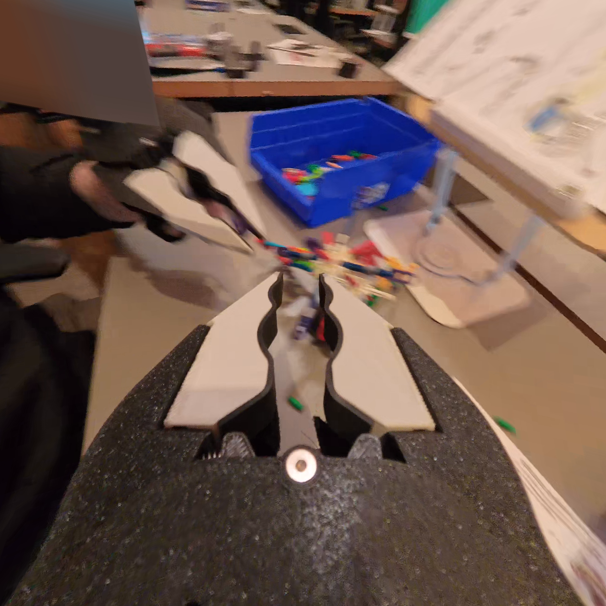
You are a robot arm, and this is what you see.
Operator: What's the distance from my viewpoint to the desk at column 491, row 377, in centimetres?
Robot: It's roughly 29.2 cm from the lens.
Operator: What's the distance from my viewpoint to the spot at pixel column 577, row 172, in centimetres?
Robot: It's roughly 21.2 cm from the lens.
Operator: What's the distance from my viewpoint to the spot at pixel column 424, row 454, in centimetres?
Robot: It's roughly 5.7 cm from the lens.
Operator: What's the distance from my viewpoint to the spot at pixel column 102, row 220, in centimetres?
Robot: It's roughly 30.2 cm from the lens.
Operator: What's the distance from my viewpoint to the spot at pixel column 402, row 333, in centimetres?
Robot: It's roughly 9.2 cm from the lens.
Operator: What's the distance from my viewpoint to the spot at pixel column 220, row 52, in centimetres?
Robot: It's roughly 75.2 cm from the lens.
